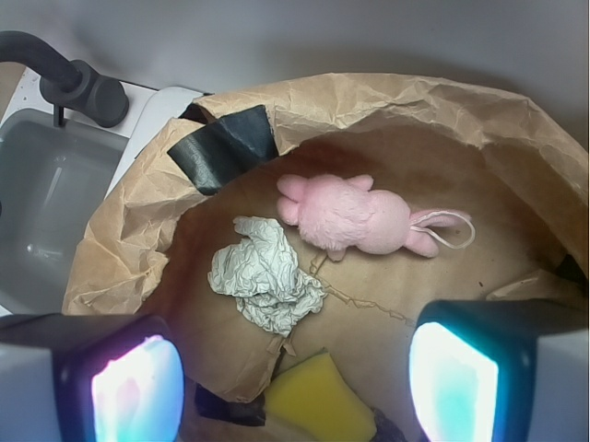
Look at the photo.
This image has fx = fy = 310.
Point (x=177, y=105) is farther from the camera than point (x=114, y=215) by 13.6 cm.
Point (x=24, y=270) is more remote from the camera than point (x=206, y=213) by 10.0 cm.
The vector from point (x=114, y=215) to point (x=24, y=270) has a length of 31.2 cm.
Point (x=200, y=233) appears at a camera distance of 22.2 cm.
